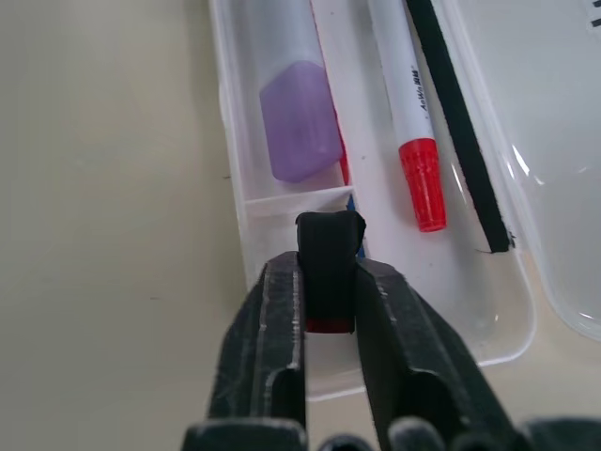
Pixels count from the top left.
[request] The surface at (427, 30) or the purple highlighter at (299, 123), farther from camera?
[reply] The surface at (427, 30), I'd say.
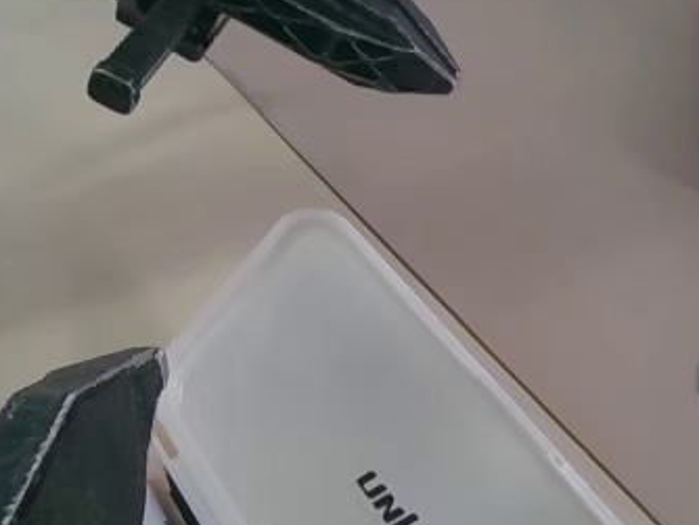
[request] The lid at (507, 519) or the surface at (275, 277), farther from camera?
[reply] The surface at (275, 277), I'd say.
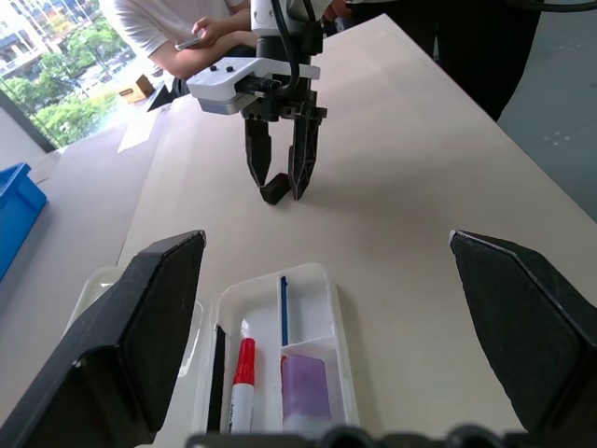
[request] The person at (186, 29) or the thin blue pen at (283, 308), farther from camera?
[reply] The person, I'd say.
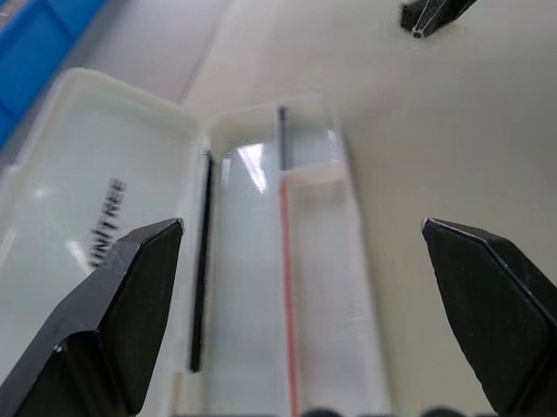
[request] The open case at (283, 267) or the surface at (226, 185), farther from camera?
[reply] The surface at (226, 185), I'd say.
